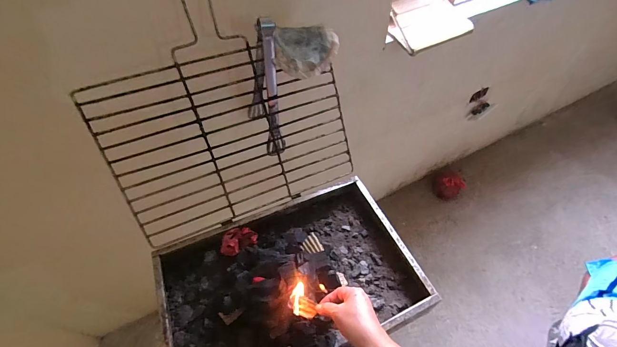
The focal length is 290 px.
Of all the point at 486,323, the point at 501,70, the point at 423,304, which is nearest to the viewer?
the point at 423,304

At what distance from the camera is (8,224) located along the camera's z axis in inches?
35.28

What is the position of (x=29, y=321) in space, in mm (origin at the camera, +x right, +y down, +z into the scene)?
(-947, 501, 1001)

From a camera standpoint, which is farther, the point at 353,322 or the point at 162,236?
the point at 162,236

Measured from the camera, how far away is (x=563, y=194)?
1.703 meters

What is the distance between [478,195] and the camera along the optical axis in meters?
1.673

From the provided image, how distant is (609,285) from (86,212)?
1.971 metres

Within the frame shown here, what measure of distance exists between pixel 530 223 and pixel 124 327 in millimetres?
2075

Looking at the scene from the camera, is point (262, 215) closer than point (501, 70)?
Yes

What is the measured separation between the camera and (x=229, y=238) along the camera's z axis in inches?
23.38

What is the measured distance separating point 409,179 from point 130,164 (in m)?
1.415

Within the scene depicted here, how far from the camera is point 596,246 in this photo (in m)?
1.501

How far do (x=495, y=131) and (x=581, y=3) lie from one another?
27.24 inches

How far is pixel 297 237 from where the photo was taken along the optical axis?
613mm

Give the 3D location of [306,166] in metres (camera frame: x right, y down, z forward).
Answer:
(-0.004, -0.015, 0.652)

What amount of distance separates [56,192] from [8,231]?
0.182 m

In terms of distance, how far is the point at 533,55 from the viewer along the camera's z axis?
148.8cm

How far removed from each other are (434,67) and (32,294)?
1.592 metres

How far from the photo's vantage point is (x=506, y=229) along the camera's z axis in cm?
154.6

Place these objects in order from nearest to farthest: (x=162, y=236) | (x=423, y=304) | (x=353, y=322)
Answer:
(x=353, y=322)
(x=423, y=304)
(x=162, y=236)

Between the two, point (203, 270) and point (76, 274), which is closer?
point (203, 270)

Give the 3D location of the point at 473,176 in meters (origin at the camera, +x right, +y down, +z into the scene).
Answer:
(0.972, 0.018, 1.736)

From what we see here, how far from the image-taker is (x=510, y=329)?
1244 millimetres
